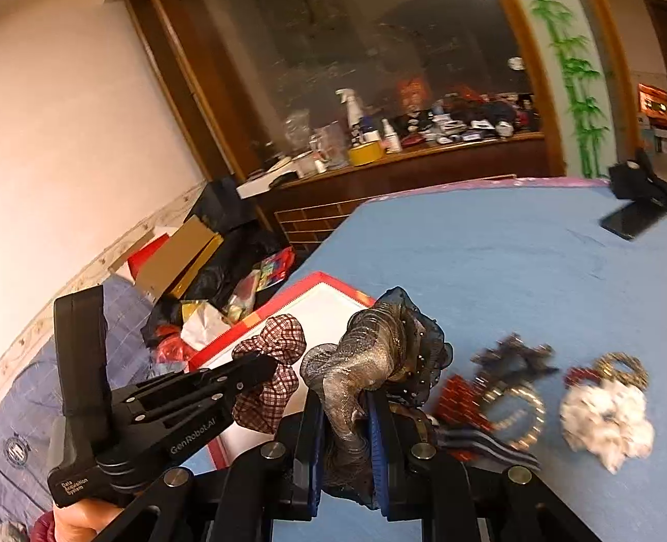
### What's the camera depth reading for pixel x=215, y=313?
The depth is 41.1 inches.

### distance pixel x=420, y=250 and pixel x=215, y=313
Just about 30.8 inches.

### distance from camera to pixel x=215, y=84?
Somewhere near 48.1 inches.

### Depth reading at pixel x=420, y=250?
It's 21.0 inches away.

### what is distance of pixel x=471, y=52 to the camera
It's about 28.4 inches away.

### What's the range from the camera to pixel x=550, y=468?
Looks like 6.6 inches.

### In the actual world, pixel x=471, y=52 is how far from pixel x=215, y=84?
Around 43.1 inches, point to point.

